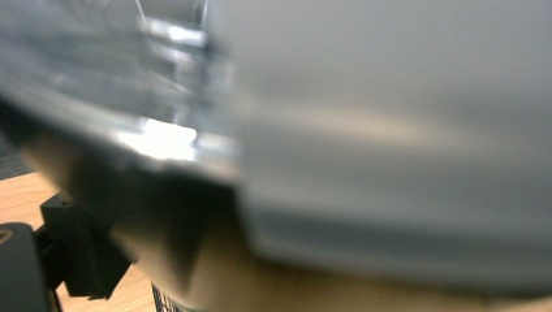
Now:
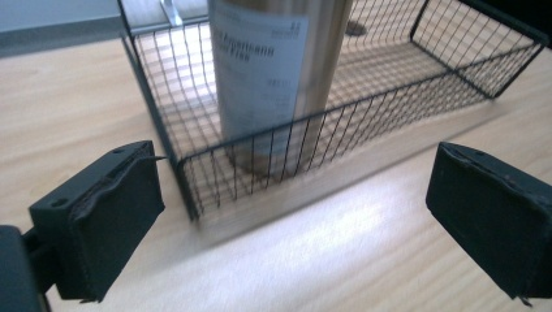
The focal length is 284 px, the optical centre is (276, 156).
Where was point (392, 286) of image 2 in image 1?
out of view
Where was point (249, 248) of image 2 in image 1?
out of view
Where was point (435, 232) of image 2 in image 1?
out of view
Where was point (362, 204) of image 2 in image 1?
out of view
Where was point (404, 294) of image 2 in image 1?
out of view
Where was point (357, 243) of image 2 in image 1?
out of view
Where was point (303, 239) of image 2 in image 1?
out of view
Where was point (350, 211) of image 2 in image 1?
out of view
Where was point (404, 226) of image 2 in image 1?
out of view
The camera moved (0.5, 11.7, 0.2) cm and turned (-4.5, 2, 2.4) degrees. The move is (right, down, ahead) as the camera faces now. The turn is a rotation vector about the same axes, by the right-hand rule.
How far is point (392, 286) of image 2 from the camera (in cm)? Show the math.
In image 1: out of view, so can't triangulate
Depth ≈ 19.7 cm
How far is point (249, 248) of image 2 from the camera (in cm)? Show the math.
In image 1: out of view, so can't triangulate
Depth ≈ 20.6 cm
